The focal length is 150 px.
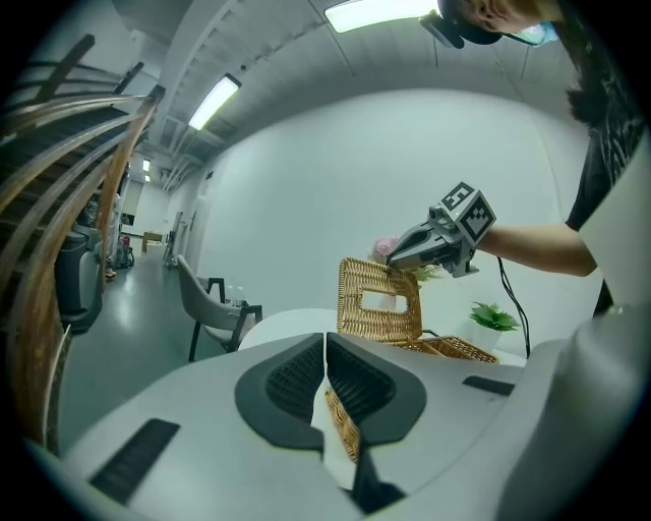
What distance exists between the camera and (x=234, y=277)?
49.93 inches

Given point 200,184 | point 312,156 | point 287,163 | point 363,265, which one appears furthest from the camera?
point 200,184

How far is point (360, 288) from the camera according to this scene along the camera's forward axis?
0.246m

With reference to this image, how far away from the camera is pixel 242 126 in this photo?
1855mm

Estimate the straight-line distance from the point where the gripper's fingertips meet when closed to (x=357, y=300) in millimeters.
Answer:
137

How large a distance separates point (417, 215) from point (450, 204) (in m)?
0.503

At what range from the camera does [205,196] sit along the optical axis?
2032mm

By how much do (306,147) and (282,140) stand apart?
1.286ft

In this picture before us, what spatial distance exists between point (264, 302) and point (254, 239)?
510mm

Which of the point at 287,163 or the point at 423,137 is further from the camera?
the point at 287,163

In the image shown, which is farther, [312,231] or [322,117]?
[322,117]

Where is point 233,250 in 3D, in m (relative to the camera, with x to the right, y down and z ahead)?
(-0.868, -0.075, 1.329)

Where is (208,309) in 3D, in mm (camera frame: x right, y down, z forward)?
(-510, 223, 558)

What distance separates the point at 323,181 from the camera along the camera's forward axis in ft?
3.012

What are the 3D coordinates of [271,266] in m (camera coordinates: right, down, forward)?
(-0.383, 0.052, 1.048)

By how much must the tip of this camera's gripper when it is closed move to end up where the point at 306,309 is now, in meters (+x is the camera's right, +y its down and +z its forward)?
(-0.073, 0.122, 0.402)

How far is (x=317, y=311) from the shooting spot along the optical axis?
1.714 feet

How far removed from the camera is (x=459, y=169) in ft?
1.788

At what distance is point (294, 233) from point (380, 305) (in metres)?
0.716

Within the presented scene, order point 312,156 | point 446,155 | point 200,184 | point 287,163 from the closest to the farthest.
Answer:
point 446,155, point 312,156, point 287,163, point 200,184

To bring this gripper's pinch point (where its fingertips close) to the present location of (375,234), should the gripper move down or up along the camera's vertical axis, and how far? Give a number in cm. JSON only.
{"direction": "up", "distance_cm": 17.2}

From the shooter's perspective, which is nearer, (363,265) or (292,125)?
(363,265)

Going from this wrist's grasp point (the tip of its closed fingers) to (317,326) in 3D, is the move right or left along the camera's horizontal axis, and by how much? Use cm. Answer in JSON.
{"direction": "left", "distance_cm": 3.0}

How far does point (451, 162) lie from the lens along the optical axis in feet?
1.856

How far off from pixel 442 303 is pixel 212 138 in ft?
11.832

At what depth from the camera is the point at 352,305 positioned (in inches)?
9.21

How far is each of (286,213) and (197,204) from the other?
2437 mm
